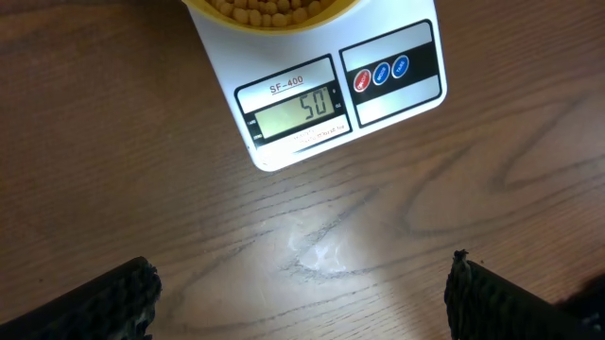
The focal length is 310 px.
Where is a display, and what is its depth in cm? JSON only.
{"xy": [309, 107], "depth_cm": 20.8}
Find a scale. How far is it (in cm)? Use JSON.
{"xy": [322, 84], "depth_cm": 20.4}
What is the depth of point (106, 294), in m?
0.075
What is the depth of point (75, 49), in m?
0.194
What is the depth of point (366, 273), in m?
0.265
